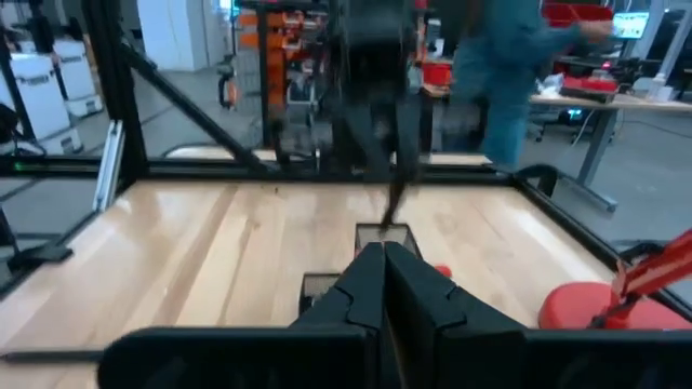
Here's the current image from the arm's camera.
[INFO] the surface at (255, 218) depth estimate: 53.0 cm
[INFO] dist the surface at (255, 218) to the surface at (250, 291): 16.1 cm
[INFO] lens-to-surface at (161, 270) distance: 41.2 cm
[INFO] depth reading for the surface at (293, 42): 218.5 cm
[INFO] the surface at (234, 276) camera range: 41.2 cm
[INFO] the surface at (250, 291) or the surface at (637, 195) nearer camera: the surface at (250, 291)
[INFO] the surface at (27, 128) distance from viewpoint: 244.2 cm
